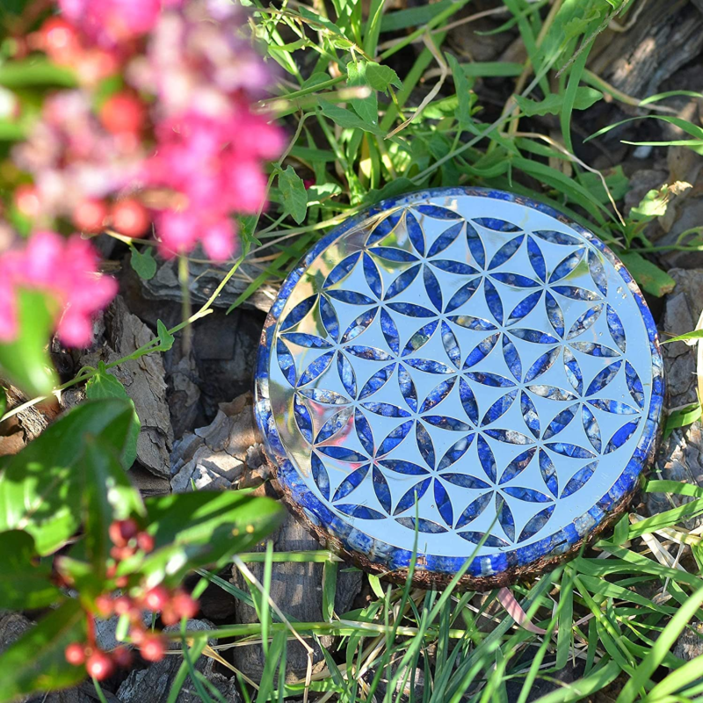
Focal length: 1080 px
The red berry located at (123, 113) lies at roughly 18.0 centimetres from the camera.
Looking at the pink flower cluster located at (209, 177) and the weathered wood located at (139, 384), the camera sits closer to the pink flower cluster.
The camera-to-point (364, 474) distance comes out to 31.2 centimetres.
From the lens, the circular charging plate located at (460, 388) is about 32.3 centimetres away.
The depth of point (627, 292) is 33.3 centimetres.
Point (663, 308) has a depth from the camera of 36.7 centimetres.
